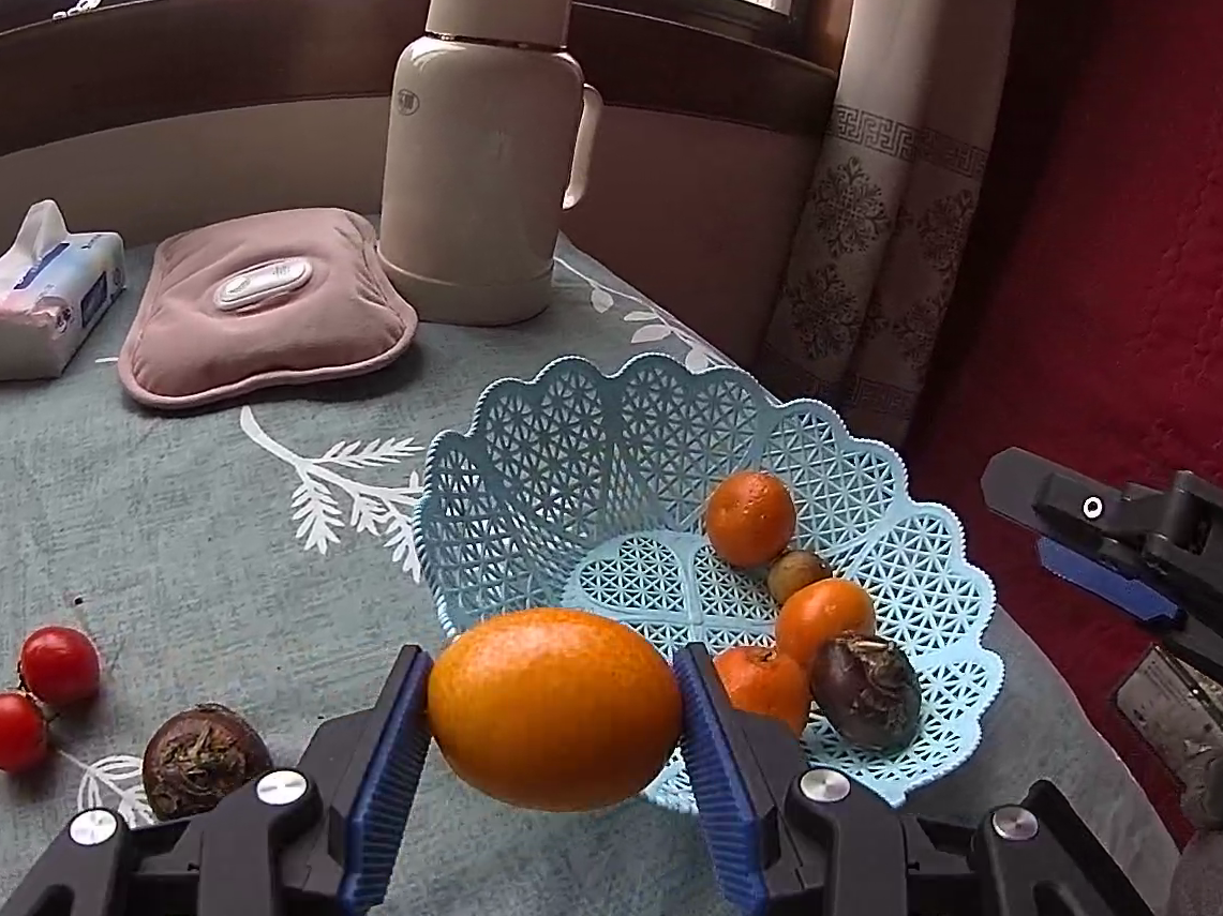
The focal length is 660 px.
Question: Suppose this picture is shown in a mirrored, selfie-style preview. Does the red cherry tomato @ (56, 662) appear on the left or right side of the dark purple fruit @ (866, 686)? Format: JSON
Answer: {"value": "right"}

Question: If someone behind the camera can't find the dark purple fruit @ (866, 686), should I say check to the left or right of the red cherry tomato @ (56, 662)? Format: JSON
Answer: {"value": "right"}

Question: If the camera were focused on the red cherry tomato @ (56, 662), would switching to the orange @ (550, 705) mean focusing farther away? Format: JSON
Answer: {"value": "no"}

